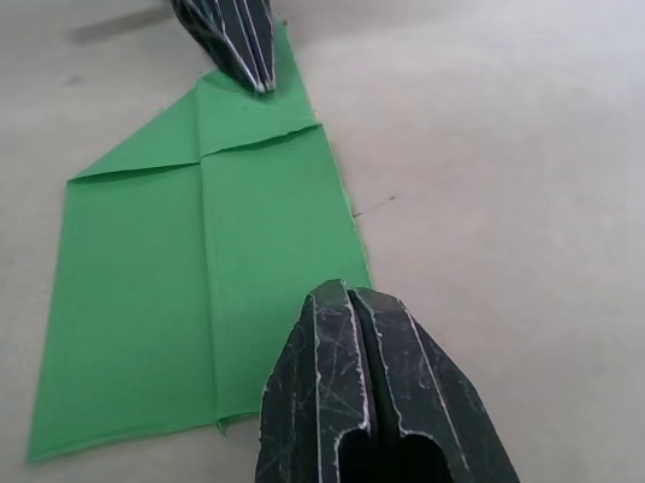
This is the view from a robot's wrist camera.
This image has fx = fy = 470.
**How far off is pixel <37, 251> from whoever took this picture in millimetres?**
~117 millimetres

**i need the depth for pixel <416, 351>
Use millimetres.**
~70 millimetres

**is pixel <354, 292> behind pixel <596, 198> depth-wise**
No

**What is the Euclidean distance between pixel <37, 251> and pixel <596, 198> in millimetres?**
~144 millimetres

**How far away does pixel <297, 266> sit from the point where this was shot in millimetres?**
~112 millimetres

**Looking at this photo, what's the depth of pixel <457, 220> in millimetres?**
~121 millimetres

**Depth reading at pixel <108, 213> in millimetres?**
~124 millimetres

